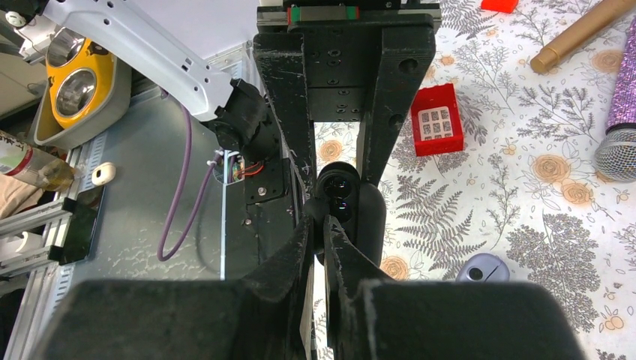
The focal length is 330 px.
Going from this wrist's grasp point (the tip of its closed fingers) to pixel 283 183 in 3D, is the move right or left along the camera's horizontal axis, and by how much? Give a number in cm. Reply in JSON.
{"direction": "left", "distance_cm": 5.9}

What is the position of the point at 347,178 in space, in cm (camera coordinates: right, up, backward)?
(1.4, 0.3, -16.8)

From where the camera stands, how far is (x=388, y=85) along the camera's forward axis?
0.473ft

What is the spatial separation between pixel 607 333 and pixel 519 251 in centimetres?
10.5

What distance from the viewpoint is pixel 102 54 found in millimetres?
790

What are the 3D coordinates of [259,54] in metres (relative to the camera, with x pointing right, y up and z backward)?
(-0.025, 0.052, -0.130)

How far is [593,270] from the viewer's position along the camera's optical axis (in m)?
0.348

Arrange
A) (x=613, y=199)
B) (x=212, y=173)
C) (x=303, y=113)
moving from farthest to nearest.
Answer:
(x=212, y=173), (x=613, y=199), (x=303, y=113)

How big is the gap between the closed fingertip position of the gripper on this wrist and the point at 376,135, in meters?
0.054

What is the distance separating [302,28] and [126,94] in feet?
2.597

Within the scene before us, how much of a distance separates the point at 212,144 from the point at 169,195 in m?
0.126

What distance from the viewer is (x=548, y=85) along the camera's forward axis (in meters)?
0.451

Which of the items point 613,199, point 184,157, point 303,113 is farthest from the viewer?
point 184,157

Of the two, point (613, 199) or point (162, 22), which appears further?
point (162, 22)

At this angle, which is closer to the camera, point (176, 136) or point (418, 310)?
point (418, 310)

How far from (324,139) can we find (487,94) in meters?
0.257

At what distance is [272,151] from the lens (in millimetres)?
551

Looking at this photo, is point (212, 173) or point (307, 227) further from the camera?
point (212, 173)

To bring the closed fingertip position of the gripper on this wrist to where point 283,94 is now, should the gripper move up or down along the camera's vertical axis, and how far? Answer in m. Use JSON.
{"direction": "up", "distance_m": 0.059}

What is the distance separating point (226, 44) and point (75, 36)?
474 mm

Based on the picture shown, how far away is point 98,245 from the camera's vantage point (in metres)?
0.622

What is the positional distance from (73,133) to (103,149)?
3.01 inches

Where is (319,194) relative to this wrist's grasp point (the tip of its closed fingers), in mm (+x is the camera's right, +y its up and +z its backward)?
(0, 13, -19)

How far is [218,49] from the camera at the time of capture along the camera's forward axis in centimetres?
75.1

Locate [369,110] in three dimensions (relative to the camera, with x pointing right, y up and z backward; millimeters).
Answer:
(24, 37, -165)

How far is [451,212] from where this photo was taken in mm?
425

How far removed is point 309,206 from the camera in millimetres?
151
